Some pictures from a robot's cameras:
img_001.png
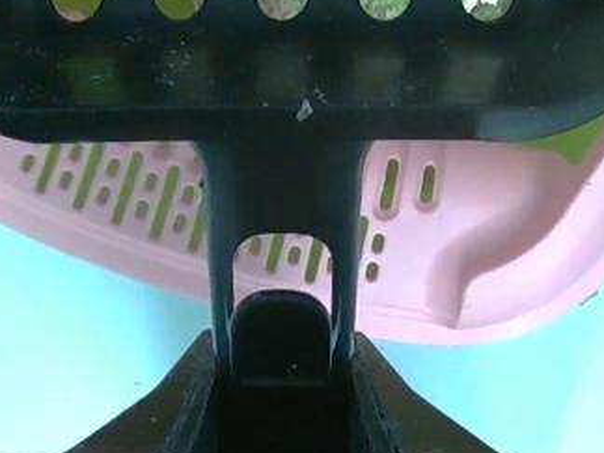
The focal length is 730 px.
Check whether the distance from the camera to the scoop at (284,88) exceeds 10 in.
no

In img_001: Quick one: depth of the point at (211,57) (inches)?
4.5 in from the camera.

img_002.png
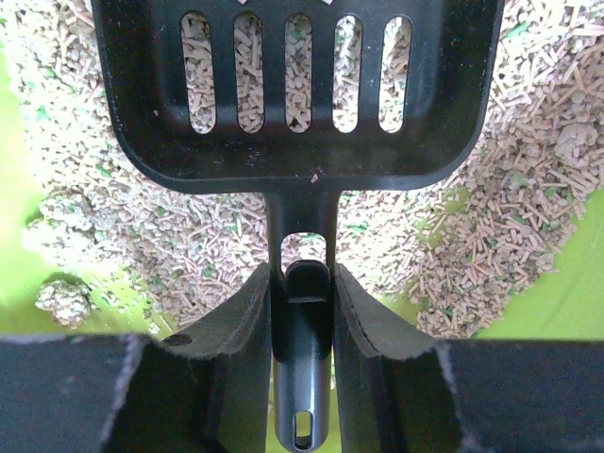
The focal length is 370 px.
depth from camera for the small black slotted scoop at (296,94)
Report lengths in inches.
Somewhere near 5.6 in.

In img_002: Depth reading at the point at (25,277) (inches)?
About 7.9 in.

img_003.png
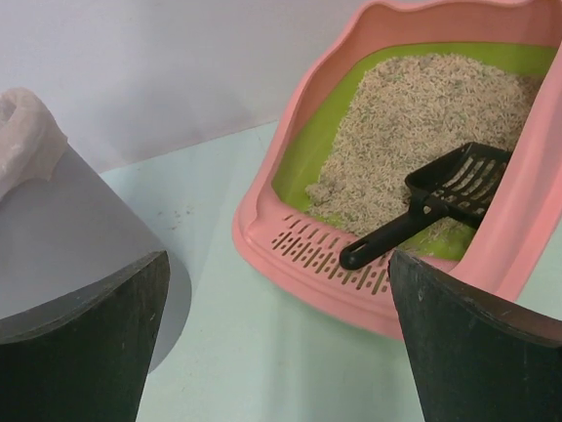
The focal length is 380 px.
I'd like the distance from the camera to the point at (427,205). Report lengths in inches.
Looks like 13.8 in.

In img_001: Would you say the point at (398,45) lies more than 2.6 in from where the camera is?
yes

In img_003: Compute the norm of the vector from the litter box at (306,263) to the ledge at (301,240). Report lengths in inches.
Just about 1.1 in.

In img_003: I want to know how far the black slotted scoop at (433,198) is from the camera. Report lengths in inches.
It's roughly 13.9 in from the lens.

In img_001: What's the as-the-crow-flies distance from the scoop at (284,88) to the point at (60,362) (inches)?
The distance is about 12.1 in.

